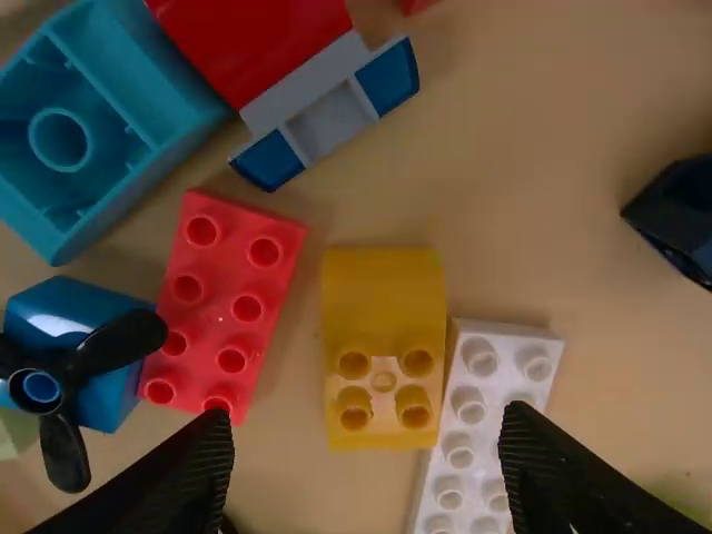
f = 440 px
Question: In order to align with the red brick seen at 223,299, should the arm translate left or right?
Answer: The lateral correction needed for the red brick seen at 223,299 is to the left.

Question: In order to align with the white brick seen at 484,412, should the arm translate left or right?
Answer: The lateral correction needed for the white brick seen at 484,412 is to the right.

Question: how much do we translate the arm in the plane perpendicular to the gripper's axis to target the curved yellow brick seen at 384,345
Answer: The gripper is lined up with the curved yellow brick seen at 384,345 once it moves 0.4 centimeters to the right and 0.5 centimeters up.

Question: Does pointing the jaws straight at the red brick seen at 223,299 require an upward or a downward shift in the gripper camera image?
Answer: To be aimed dead at the red brick seen at 223,299, I should move in my camera view up.

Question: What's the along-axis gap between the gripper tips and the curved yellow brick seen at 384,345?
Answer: For the fingertips to be even with the curved yellow brick seen at 384,345, the arm must advance 2.3 centimeters.

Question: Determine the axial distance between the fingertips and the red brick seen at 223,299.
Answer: Along the gripper's pointing direction, the red brick seen at 223,299 lies ahead of the fingertips by 3.2 centimeters.

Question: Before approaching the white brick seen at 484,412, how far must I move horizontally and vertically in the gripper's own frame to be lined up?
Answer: Aligning the claw with the white brick seen at 484,412 in the gripper's own frame takes 3.5 centimeters to the right and 2.2 centimeters down.

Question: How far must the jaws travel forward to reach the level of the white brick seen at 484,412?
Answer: The axial distance from the jaws to the white brick seen at 484,412 is 2.8 centimeters.

